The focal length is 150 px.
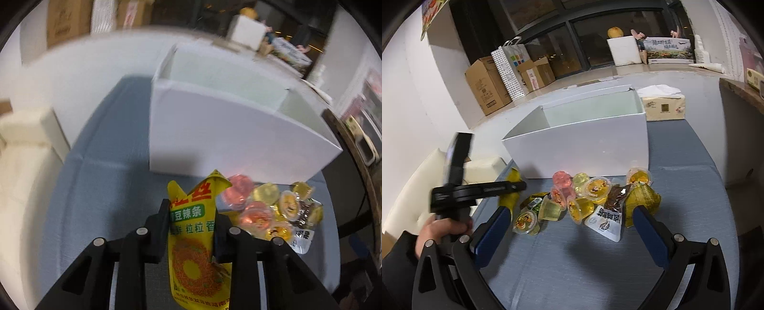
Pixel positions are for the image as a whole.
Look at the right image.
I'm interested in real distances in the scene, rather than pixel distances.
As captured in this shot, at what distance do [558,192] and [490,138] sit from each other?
74.8 centimetres

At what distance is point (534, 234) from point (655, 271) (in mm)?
198

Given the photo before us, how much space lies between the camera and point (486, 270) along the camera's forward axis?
18.8 cm

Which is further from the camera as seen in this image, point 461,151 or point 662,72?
point 662,72

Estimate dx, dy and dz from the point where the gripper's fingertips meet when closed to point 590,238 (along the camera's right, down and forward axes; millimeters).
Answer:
(28, 73, 65)

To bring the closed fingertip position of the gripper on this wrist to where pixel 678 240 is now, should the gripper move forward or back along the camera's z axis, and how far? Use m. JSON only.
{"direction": "back", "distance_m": 0.071}

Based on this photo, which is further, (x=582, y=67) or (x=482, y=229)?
(x=582, y=67)

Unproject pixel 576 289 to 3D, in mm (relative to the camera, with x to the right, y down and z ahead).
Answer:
(8, 162, 140)

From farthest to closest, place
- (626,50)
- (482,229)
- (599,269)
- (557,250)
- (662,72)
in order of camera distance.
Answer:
1. (626,50)
2. (662,72)
3. (557,250)
4. (599,269)
5. (482,229)

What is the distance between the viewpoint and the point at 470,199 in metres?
0.14

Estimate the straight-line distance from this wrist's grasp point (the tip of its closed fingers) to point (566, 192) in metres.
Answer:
0.12

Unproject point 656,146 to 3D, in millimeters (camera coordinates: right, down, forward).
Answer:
(193, -40, 287)

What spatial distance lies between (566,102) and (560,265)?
39.7 centimetres

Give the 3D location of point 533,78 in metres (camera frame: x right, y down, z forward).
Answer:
(-0.232, -0.545, 0.796)

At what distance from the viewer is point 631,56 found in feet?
1.99

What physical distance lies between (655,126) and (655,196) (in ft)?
0.82

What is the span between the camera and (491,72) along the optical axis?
2.267 feet

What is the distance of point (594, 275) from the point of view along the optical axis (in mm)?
149

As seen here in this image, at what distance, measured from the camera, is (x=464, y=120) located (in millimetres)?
756

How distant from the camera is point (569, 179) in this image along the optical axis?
0.29m

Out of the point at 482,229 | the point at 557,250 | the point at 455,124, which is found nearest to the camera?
the point at 482,229

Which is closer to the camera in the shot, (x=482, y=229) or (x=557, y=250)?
(x=482, y=229)

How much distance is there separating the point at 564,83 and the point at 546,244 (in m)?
0.66

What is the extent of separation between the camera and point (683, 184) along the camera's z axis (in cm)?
19.6

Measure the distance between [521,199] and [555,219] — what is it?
0.378 ft

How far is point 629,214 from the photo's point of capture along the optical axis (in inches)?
7.21

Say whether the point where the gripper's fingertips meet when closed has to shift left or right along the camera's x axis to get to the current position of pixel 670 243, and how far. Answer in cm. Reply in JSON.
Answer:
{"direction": "right", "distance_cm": 5.5}
